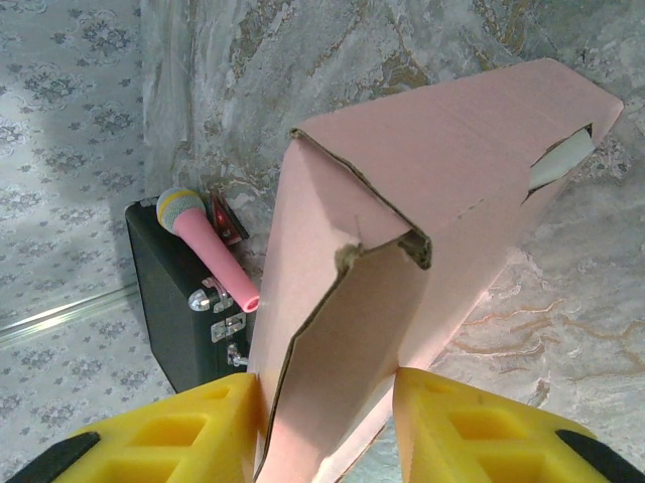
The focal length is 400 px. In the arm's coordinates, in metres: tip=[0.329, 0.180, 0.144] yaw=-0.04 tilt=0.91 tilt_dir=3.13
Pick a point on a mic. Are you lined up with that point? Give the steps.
Mic: pixel (207, 247)
Going straight down, the gripper lands at: (328, 390)
Offset right in the picture ≈ -0.305 m
Offset up in the picture ≈ -0.108 m (as if seen from straight overhead; perspective puts the point's pixel above the landing spot)
Picture right, in the arm's axes = (cos(yaw), sin(yaw)) = (cos(-0.04), sin(-0.04)) = (0.999, -0.040)
Picture up, in the arm's axes = (-sin(yaw), cos(yaw)) = (0.040, 0.999)
Move = offset right × picture right + offset up × picture up = -0.305 × (0.999, -0.040) + (-0.108) × (0.040, 0.999) = (-0.309, -0.096) m
Goal = tip + move = (0.329, 0.180) + (-0.309, -0.096) = (0.020, 0.084) m
Length of the move = √((-0.309)² + (-0.096)²) = 0.324 m
Lined up (within 0.02 m)? 0.324 ≥ 0.02, so no
